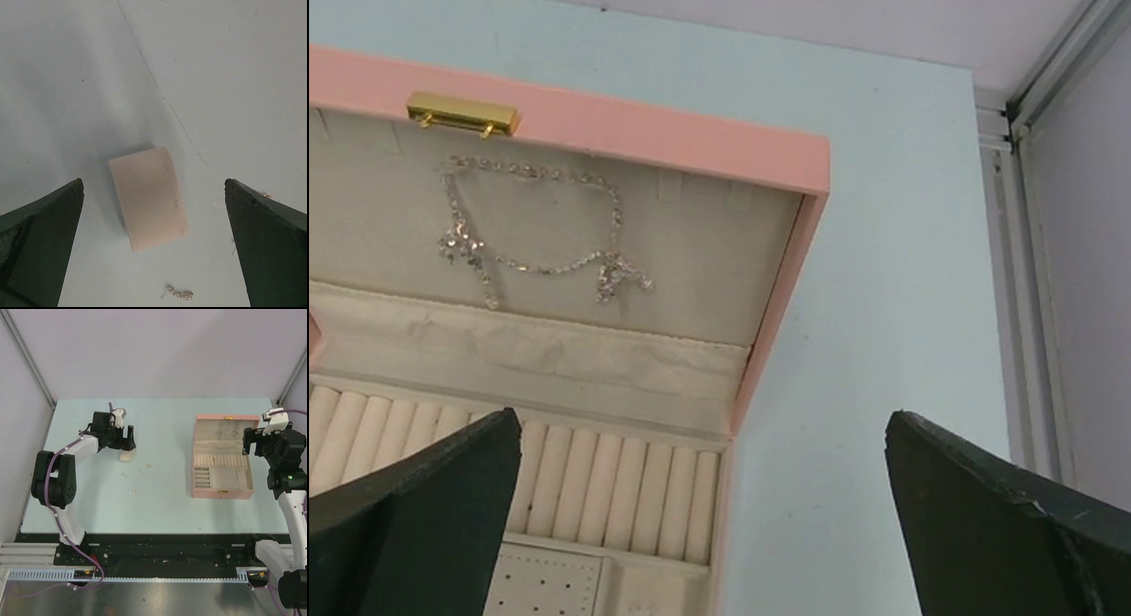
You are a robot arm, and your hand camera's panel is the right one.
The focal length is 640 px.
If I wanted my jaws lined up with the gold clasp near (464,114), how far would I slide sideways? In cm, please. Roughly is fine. 7 centimetres to the left.
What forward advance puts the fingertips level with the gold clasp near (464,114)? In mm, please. 95 millimetres.
